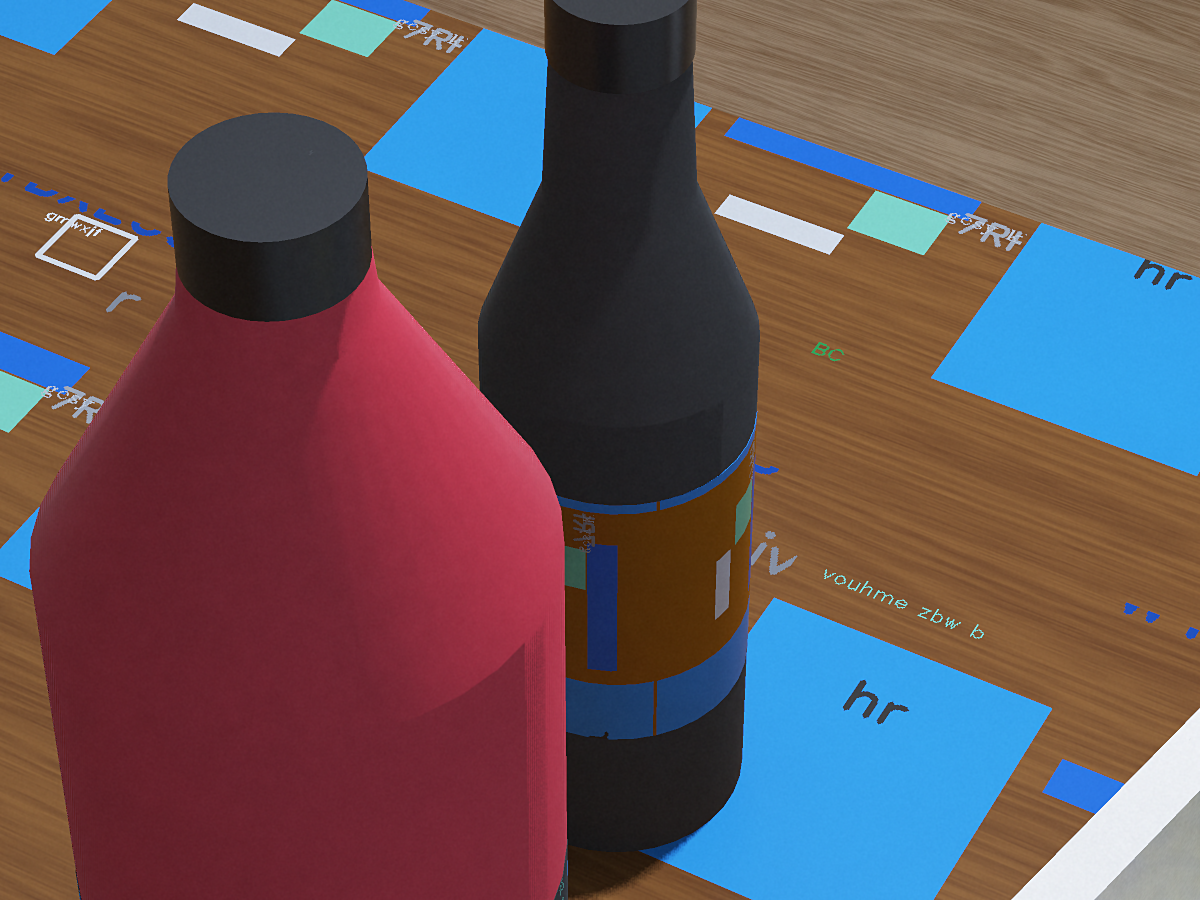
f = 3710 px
**Question:** How far off is the spot at [584, 555] from whoever took this picture?
**Answer:** 794 millimetres

**Question:** Which is closest to the camera between the spot at [734, 596] and the spot at [467, 347]?
**Answer:** the spot at [734, 596]

**Question:** what depth is the bottle near [635, 421] at
**Answer:** 765 millimetres

**Question:** How far off is the spot at [467, 347] from the bottle near [635, 421]?
**Answer:** 225 millimetres

